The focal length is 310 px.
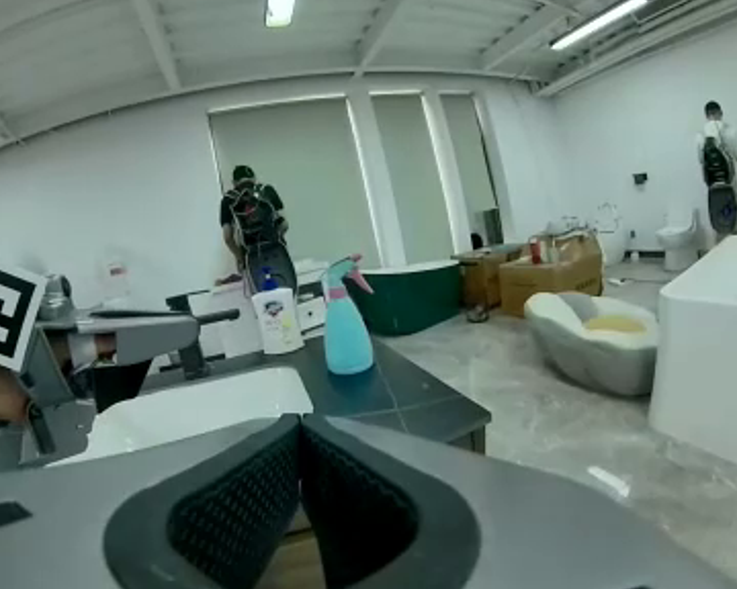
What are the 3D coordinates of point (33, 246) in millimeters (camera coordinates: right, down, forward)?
(-3239, -403, 1916)

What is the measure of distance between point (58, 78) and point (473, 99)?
188.50 inches

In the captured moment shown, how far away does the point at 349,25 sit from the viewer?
2.31 metres

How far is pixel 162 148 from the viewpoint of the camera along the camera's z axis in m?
2.35

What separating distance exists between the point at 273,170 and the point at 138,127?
1.47 meters

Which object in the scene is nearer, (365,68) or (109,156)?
(109,156)

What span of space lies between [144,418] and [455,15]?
3.83m

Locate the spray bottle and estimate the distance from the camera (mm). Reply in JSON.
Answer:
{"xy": [344, 320], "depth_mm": 523}

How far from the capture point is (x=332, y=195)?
10.388 ft

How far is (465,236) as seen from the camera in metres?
3.74

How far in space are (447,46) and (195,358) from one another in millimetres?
4105

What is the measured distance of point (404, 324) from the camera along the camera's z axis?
9.436 ft

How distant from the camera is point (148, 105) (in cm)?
221.8

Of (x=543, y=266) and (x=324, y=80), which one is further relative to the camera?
(x=324, y=80)

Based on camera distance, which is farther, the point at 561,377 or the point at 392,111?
the point at 392,111

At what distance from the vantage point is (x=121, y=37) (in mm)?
1411

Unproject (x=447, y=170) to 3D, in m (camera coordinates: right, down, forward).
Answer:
(0.986, -1.459, 3.587)

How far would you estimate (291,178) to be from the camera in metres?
2.97
